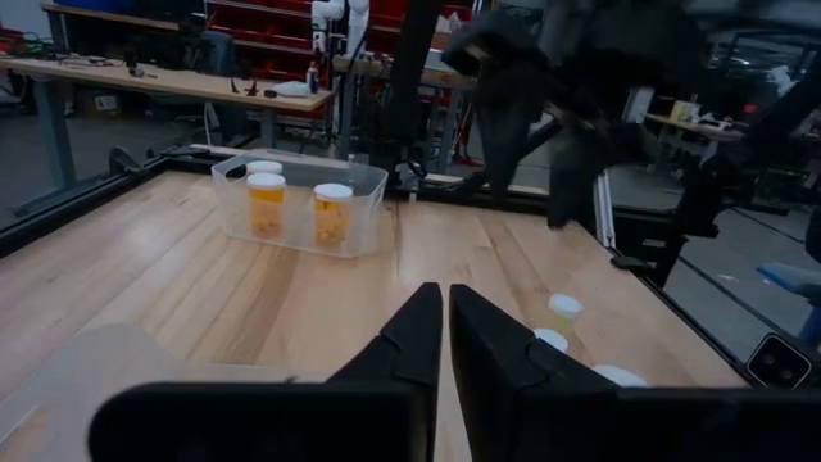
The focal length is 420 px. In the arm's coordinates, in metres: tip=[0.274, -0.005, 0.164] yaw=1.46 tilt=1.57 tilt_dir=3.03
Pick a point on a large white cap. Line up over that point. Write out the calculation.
Large white cap: at (331, 191)
Where the gripper would land: below the image
Gap right in the image ≈ -0.099 m
Gap up in the image ≈ 0.395 m
Image right, in the arm's axes = (cos(yaw), sin(yaw)) = (cos(1.46), sin(1.46)) = (0.111, 0.994)
Image up, in the arm's axes = (-sin(yaw), cos(yaw)) = (-0.994, 0.111)
Move = gap right × image right + gap up × image up = -0.099 × (0.111, 0.994) + 0.395 × (-0.994, 0.111) = (-0.404, -0.055) m
Goal = tip + move = (0.274, -0.005) + (-0.404, -0.055) = (-0.130, -0.060) m
Distance to move = √((-0.404)² + (-0.055)²) = 0.408 m
Lined up before the move (within 0.02 m)? 0.408 ≥ 0.02, so no
